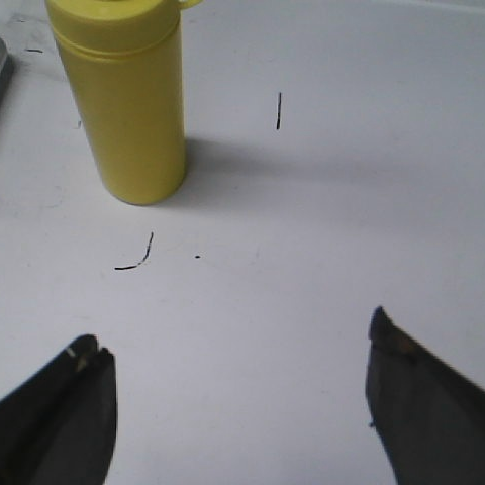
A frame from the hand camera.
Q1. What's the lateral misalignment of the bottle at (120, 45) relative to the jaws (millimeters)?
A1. 53 left

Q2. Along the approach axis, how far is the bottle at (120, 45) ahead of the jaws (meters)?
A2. 0.145

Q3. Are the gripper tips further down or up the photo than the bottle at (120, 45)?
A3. down

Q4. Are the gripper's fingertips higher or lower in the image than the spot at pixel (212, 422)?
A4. higher

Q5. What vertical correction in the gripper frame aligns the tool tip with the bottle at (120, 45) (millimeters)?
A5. 70 up

